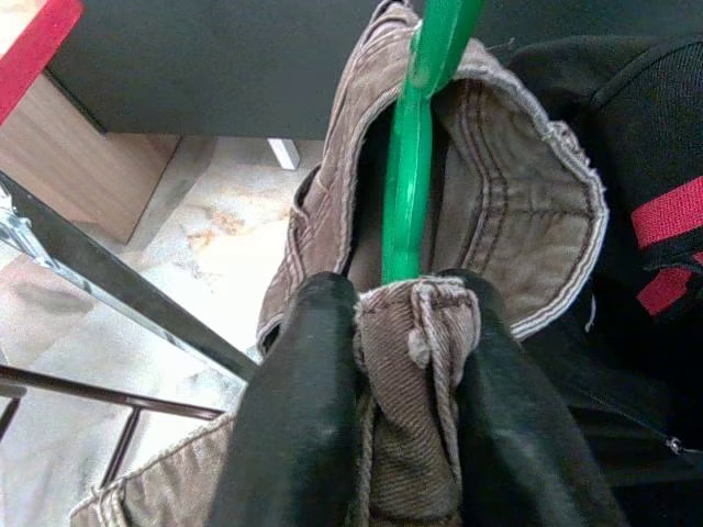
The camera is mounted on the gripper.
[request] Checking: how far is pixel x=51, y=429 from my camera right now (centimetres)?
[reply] 85.0 centimetres
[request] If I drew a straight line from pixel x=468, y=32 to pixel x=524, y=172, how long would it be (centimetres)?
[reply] 3.8 centimetres
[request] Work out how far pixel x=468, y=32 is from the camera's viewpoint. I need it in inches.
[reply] 3.1 inches
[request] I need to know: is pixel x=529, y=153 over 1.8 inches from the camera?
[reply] yes
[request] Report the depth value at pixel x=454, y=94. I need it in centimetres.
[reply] 10.2 centimetres
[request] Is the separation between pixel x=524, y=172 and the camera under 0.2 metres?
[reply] yes
